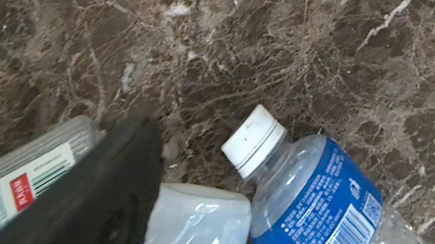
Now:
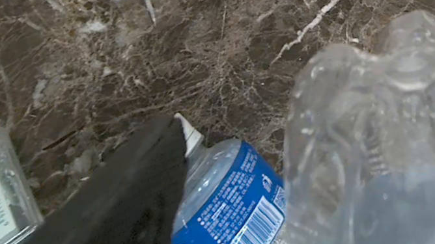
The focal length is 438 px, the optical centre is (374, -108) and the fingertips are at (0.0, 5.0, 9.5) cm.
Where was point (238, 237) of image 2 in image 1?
out of view
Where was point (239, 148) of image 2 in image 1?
[324, 147]
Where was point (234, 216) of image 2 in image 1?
[320, 225]
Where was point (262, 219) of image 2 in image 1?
[351, 230]
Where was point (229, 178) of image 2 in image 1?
[313, 182]
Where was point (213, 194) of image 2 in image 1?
[296, 199]
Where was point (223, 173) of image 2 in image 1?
[308, 174]
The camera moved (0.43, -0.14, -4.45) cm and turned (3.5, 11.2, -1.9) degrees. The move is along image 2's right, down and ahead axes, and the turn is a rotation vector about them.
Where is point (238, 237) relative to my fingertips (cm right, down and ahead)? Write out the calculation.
In image 1: out of view, so can't triangulate
Depth: about 24.7 cm
Right of the camera: about -7.7 cm
Down from the camera: about 18.3 cm
From the fingertips = (right, down, depth) - fingertips = (-7.7, 18.3, 24.7) - (0.0, 5.0, 9.5) = (-7.7, 13.3, 15.2) cm
Is that point where the fingertips would close? no
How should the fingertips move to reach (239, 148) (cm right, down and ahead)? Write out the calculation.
In image 1: (324, 147)
Lens distortion: small
With the camera's turn undone = (324, 147) rotated by (-3.5, -11.2, 1.9) degrees = (220, 194)
Shift in y = 194 - 148 = 46 px
Pixels from centre = 194 - (-108) = 302 px
Depth = (focal length * move down - pixels from centre * move ahead) / shift = (438 * (-0.14) - 302 * (-4.45)) / 46 = (-61.32 - (-1343.9)) / 46 = 1282.58 / 46 = 27.9 cm
Right of the camera: about -8.6 cm
Down from the camera: about 15.4 cm
From the fingertips = (right, down, depth) - fingertips = (-8.6, 15.4, 27.9) - (0.0, 5.0, 9.5) = (-8.6, 10.4, 18.4) cm
Is that point where the fingertips would close? no
